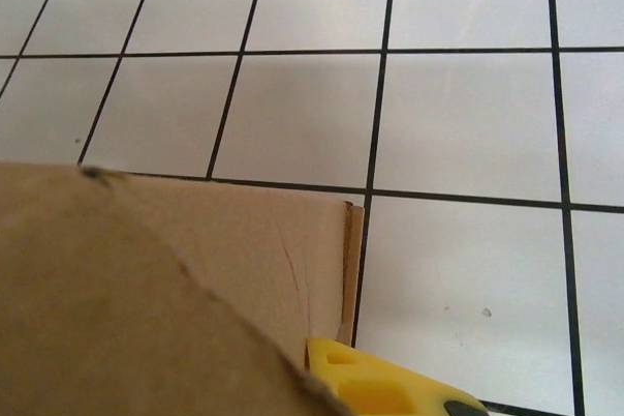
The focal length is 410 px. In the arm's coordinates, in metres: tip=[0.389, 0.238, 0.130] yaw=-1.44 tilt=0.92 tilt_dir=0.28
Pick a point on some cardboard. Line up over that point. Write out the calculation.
Cardboard: at (118, 310)
Where the gripper would land: (350, 382)
Error right in the image ≈ -0.009 m
Error up in the image ≈ 0.000 m
Image right, in the arm's axes = (cos(yaw), sin(yaw)) = (cos(-1.44), sin(-1.44)) = (0.130, -0.991)
Image up, in the arm's axes = (-sin(yaw), cos(yaw)) = (0.991, 0.130)
Move = error right × image right + error up × image up = -0.009 × (0.130, -0.991) + 0.000 × (0.991, 0.130) = (-0.001, 0.009) m
Target = tip + move = (0.389, 0.238) + (-0.001, 0.009) = (0.388, 0.247) m
Distance to move = √((-0.001)² + 0.009²) = 0.009 m
Lined up to begin with (within 0.02 m)? 0.009 < 0.02, so yes
